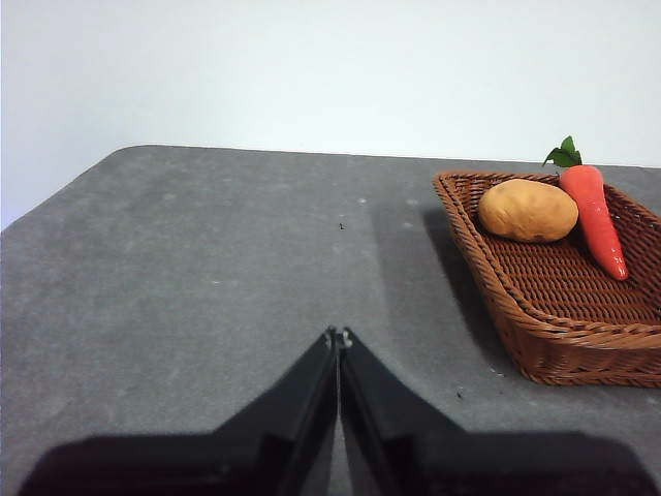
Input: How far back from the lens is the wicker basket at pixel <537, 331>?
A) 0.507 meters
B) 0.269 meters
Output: B) 0.269 meters
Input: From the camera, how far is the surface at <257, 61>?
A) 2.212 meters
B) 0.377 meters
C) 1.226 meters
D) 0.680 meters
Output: D) 0.680 meters
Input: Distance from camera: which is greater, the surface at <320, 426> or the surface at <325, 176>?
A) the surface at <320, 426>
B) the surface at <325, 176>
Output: B) the surface at <325, 176>
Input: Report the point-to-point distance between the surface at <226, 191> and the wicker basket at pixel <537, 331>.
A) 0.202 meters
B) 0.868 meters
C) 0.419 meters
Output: C) 0.419 meters
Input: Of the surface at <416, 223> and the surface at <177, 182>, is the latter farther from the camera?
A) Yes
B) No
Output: A) Yes
